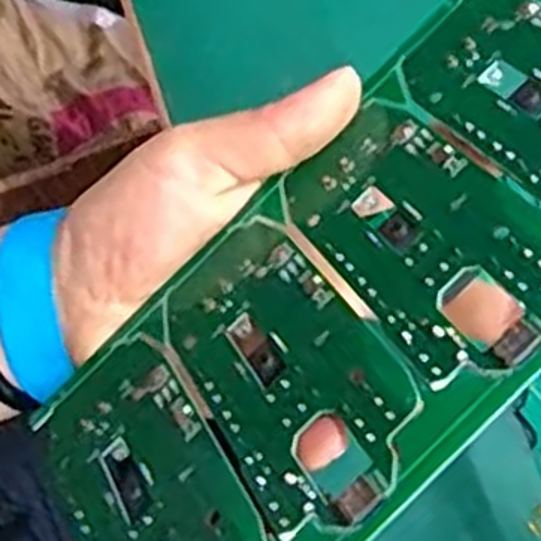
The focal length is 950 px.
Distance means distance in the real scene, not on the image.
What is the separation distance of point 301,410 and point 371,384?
19 mm

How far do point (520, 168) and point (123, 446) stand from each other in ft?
0.423

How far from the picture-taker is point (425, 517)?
0.329 metres

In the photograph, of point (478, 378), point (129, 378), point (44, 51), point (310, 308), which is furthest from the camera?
point (44, 51)

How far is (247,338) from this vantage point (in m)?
0.256

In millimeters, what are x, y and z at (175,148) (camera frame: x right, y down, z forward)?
(-27, -35, 272)

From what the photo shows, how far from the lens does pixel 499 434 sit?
1.072 ft

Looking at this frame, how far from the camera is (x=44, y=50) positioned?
566mm

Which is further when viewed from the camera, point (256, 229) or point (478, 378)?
point (256, 229)

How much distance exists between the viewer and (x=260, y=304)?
26.0cm

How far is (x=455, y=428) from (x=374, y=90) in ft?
0.358

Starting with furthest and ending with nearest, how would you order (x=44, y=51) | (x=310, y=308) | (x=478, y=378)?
(x=44, y=51), (x=310, y=308), (x=478, y=378)

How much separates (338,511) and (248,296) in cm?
7.0

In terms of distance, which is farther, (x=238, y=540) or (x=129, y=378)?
(x=129, y=378)

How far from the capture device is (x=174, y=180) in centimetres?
27.1

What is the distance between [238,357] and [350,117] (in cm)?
7.6

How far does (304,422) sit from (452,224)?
60mm

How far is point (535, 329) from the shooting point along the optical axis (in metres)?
0.207

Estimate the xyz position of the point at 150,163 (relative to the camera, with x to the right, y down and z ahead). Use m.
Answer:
(-0.035, -0.031, 0.275)

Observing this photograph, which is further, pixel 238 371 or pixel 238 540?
pixel 238 371

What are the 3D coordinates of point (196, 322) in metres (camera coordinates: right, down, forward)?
(-0.021, 0.014, 0.272)

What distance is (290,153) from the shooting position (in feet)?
0.885

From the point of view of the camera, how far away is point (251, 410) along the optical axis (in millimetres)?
244
